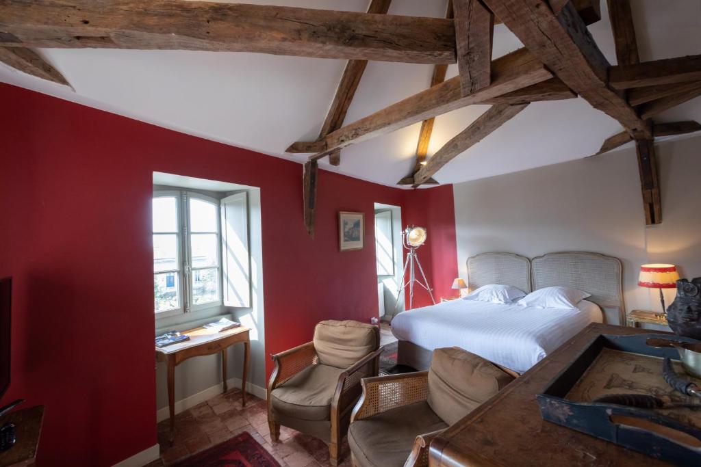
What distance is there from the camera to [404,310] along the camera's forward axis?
19.9 feet

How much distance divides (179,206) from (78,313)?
1524 millimetres

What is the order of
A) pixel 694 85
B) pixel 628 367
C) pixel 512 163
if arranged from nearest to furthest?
pixel 628 367 → pixel 694 85 → pixel 512 163

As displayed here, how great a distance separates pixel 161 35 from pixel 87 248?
1622 mm

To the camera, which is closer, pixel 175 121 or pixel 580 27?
pixel 580 27

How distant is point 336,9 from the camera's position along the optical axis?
258 centimetres

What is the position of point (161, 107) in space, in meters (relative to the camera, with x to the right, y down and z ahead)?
(-1.54, -1.02, 2.47)

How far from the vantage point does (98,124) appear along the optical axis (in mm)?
2303

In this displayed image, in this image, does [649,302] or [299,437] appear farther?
[649,302]

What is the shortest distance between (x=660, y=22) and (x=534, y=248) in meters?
2.86

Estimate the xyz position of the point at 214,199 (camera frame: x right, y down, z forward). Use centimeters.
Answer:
(-167, -42, 372)

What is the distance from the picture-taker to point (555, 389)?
0.90 m

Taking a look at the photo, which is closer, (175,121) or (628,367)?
(628,367)

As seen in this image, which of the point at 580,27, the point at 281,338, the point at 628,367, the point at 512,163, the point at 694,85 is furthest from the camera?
the point at 512,163

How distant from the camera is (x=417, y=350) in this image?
360cm

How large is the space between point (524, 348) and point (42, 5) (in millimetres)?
3818

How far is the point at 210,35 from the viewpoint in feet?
5.01

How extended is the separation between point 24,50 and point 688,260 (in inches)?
245

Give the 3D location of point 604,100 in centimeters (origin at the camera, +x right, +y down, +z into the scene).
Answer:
(203, -107, 242)

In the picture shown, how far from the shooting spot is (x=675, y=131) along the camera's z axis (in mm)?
3344

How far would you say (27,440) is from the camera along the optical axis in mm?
1486

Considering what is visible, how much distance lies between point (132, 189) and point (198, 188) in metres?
1.08

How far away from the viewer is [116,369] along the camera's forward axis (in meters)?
2.29
